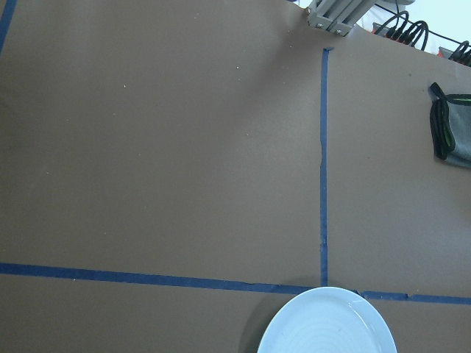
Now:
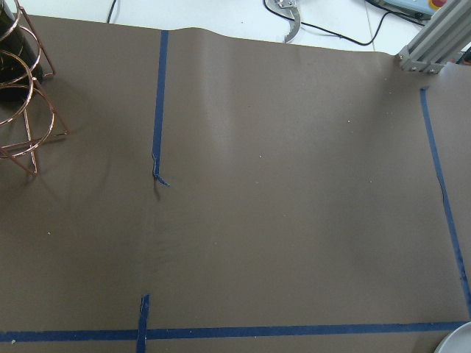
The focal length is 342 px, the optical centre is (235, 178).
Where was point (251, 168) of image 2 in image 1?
[111, 97]
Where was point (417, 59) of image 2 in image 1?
[323, 15]
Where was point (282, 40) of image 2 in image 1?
out of view
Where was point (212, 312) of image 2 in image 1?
[26, 247]
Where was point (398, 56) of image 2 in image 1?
[307, 10]
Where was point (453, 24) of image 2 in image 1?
out of view
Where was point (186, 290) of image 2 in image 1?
out of view
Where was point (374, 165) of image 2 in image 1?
[255, 117]
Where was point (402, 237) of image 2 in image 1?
[268, 195]
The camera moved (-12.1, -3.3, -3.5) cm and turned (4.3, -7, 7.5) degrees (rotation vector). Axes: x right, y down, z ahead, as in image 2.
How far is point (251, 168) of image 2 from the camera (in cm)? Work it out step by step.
In image 1: (111, 97)
Lens distortion: small
With the camera's turn undone = (111, 97) rotated by (-4.3, 7, -7.5) degrees = (150, 139)
Shift in x = 150 - 251 = -101 px
Pixels from centre = 150 - 235 = -85 px
Depth = (focal length * move right - pixels from centre * move ahead) / shift = (342 * (-12.1) - (-85) * (-3.5)) / (-101) = (-4138.2 - 297.5) / (-101) = -4435.7 / (-101) = 43.9 cm
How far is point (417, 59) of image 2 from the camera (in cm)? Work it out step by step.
In image 1: (323, 15)
Lens distortion: small
With the camera's turn undone = (323, 15) rotated by (-4.3, 7, -7.5) degrees = (344, 28)
Shift in x = 344 - 417 = -73 px
Pixels from centre = 344 - 235 = 109 px
Depth = (focal length * move right - pixels from centre * move ahead) / shift = (342 * (-12.1) - 109 * (-3.5)) / (-73) = (-4138.2 - (-381.5)) / (-73) = -3756.7 / (-73) = 51.5 cm
